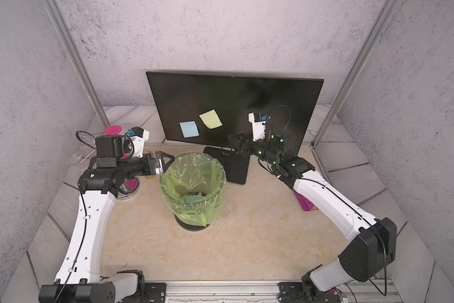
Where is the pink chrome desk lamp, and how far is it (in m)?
(132, 185), 1.055 m
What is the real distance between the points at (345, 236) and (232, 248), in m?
0.477
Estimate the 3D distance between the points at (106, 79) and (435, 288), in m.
1.404
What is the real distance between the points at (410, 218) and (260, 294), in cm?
56.6
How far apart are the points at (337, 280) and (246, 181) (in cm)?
57.2
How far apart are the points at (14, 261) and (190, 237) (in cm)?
56.1
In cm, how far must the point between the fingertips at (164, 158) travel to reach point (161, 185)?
9.7
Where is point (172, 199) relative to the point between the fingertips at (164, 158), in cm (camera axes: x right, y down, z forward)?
3.1, 13.5, -1.5
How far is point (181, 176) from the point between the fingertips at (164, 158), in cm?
14.7
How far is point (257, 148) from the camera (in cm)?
66.6
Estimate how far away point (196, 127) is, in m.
0.925
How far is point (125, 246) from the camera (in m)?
0.862
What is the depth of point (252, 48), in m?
0.874
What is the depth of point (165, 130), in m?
1.000
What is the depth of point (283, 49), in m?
0.877
